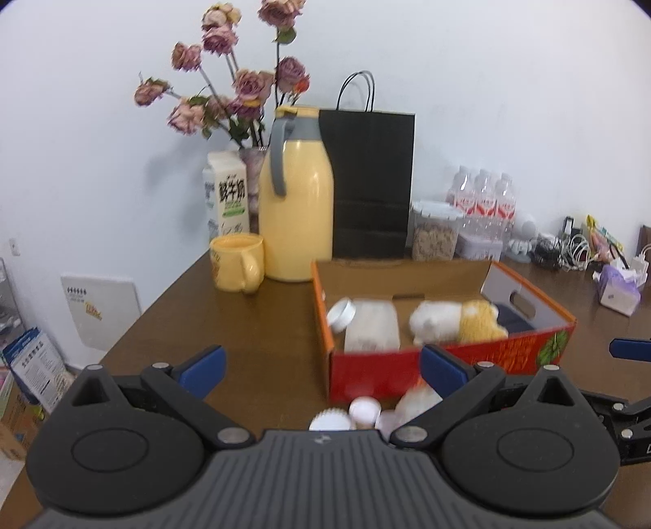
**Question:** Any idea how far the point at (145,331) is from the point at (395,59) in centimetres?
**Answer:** about 78.4 cm

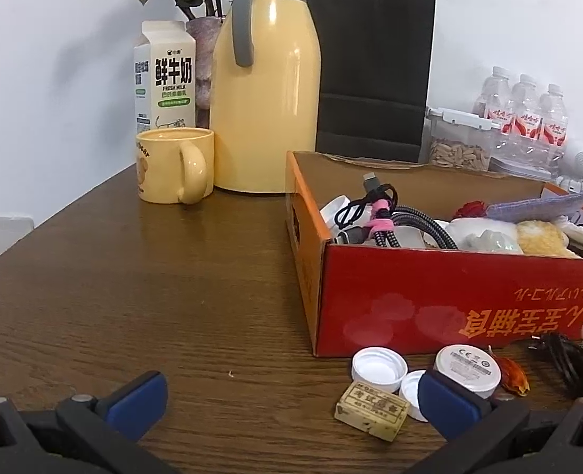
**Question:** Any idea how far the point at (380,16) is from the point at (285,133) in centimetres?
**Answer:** about 26.1 cm

